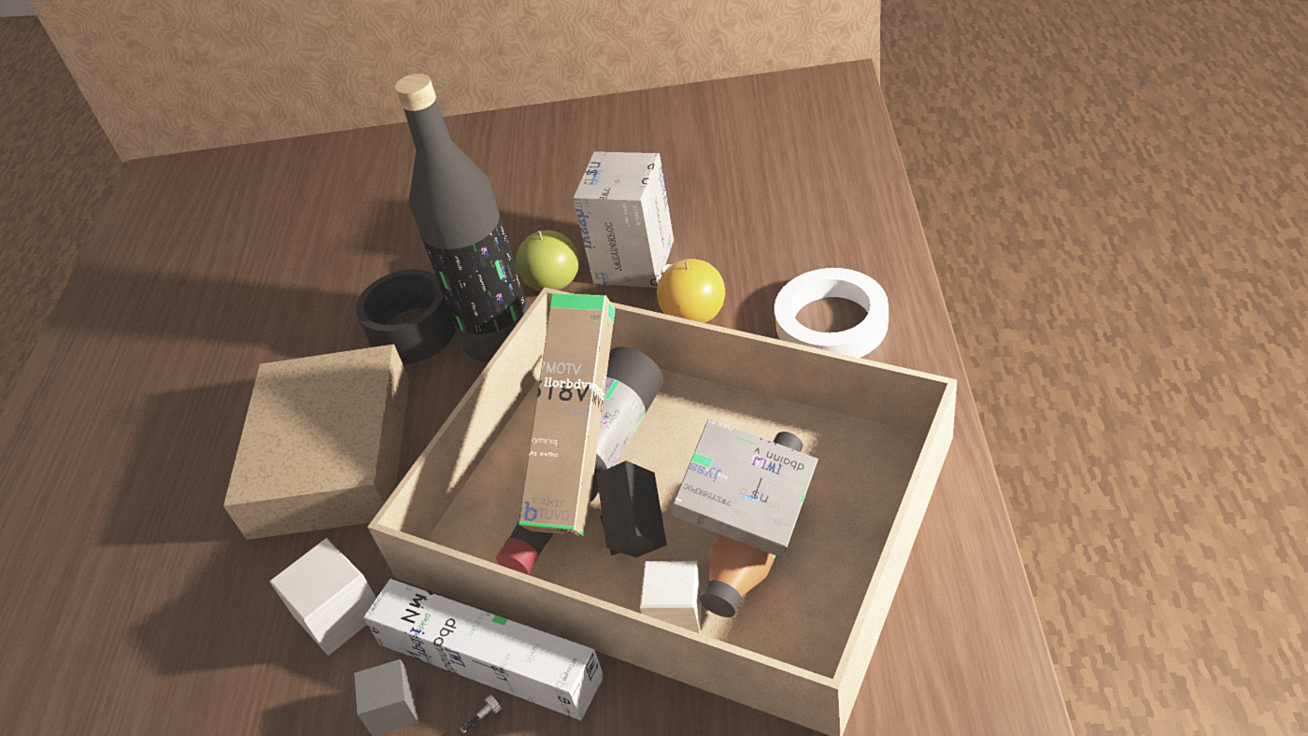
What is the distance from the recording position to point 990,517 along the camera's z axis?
3.055ft

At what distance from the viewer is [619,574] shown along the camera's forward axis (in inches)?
37.02

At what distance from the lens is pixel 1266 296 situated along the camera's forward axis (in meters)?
2.06

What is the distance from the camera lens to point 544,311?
1094 millimetres

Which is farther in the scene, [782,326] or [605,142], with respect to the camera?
[605,142]

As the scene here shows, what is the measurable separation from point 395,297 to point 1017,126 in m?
1.77

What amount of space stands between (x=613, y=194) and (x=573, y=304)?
0.21m

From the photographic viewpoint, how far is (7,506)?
1.10 metres

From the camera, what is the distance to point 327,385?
1.08 m

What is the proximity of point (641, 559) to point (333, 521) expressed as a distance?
0.940ft

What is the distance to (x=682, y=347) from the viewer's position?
106.0 cm

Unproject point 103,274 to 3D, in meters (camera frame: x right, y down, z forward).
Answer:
(-0.653, -0.111, 1.341)

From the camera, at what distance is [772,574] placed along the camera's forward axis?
36.20 inches

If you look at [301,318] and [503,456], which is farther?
[301,318]

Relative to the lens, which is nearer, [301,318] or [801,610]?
[801,610]

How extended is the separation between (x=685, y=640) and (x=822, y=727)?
0.12m

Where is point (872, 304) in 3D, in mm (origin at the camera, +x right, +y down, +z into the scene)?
(210, -61, 1088)
